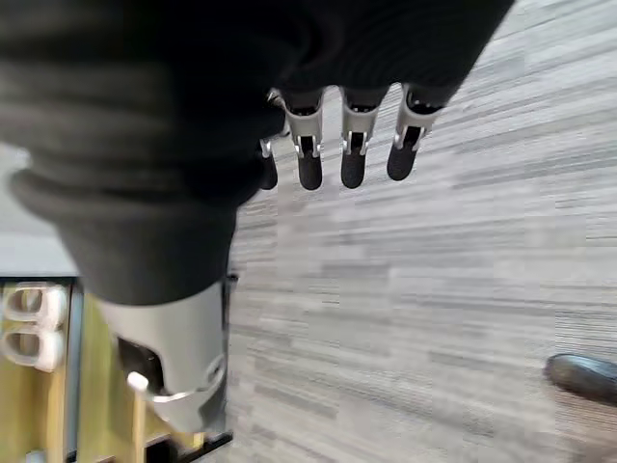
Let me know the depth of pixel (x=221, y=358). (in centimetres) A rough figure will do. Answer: 8 centimetres
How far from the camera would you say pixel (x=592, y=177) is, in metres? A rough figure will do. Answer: 0.48 metres
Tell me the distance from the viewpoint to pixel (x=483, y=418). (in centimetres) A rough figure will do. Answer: 55 centimetres
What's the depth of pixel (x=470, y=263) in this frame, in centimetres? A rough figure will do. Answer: 58 centimetres
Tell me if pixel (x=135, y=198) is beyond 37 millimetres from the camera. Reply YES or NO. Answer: YES
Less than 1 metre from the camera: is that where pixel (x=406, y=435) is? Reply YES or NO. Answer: YES
